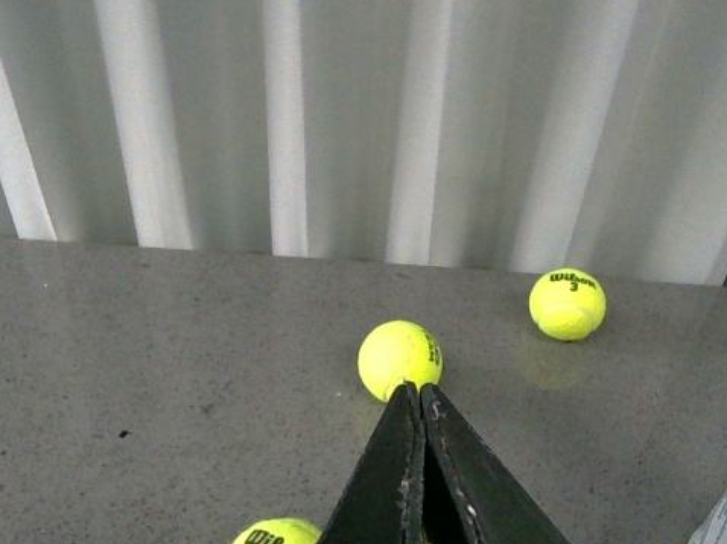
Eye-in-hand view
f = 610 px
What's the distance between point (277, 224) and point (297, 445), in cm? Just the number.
29.9

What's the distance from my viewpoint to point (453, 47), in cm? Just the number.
55.7

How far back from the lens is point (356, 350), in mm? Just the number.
553

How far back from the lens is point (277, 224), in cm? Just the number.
67.8

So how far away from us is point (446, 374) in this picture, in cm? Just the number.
53.3

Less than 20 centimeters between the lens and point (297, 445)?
no

